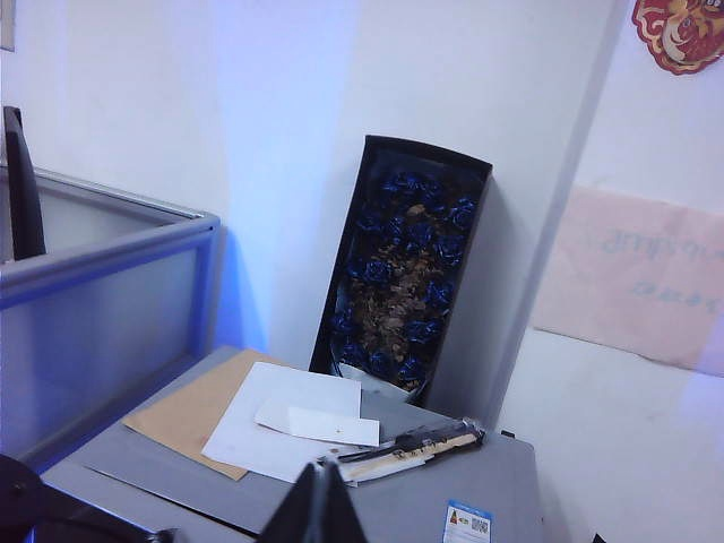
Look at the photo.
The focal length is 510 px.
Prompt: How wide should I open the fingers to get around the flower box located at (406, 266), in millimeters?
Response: Approximately 211 millimeters.

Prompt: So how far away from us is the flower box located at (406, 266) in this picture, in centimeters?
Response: Approximately 86.8 centimeters.

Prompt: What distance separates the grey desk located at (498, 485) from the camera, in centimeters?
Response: Approximately 56.6 centimeters.

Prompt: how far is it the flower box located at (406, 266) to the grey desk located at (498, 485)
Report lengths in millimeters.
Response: Approximately 395 millimeters.

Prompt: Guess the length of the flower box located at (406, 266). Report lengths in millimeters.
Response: Approximately 393 millimeters.

